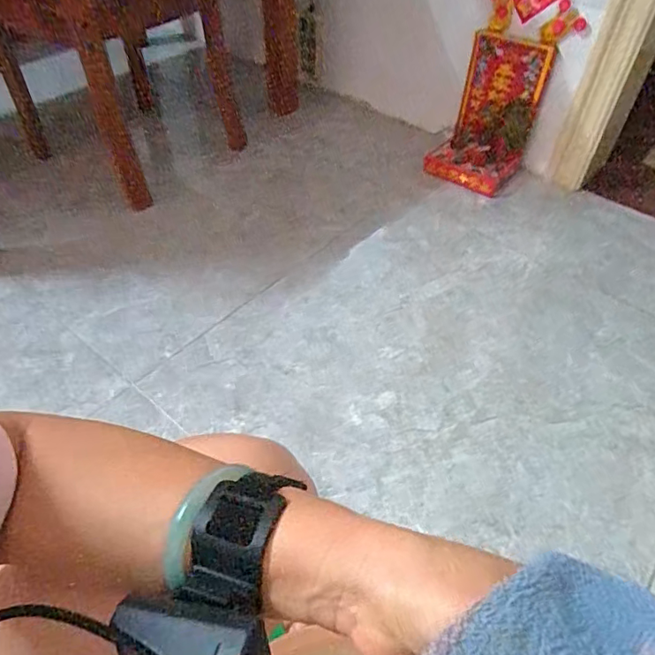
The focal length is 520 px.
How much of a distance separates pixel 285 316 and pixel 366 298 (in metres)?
0.175

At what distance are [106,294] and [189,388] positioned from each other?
0.303 meters

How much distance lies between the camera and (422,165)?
4.700 feet

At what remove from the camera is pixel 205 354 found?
0.954 m

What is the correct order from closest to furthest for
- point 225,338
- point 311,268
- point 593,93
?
point 225,338 < point 311,268 < point 593,93

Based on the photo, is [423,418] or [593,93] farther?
[593,93]

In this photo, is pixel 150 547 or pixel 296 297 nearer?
pixel 150 547

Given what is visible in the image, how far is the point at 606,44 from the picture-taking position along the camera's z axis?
3.887 ft

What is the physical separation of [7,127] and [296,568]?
52.14 inches

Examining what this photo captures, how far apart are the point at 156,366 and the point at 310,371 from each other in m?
0.288

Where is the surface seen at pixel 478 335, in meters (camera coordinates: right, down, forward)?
(0.293, 0.015, 1.011)

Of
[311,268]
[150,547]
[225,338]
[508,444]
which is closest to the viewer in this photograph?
[150,547]

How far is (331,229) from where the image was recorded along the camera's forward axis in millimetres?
1235

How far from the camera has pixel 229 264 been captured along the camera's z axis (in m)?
1.126

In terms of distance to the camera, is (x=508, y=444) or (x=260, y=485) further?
(x=508, y=444)

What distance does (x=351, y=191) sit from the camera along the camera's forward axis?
135.5cm

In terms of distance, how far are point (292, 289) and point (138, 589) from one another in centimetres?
88.6

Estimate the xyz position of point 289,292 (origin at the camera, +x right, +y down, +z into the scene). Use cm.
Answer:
(-7.9, -7.3, 109.0)

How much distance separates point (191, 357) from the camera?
959mm

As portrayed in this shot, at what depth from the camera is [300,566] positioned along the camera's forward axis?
224mm

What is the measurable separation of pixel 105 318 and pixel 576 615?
1.025 metres

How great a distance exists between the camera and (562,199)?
4.504ft

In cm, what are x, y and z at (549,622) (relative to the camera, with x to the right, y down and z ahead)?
(7.2, 9.6, 16.9)
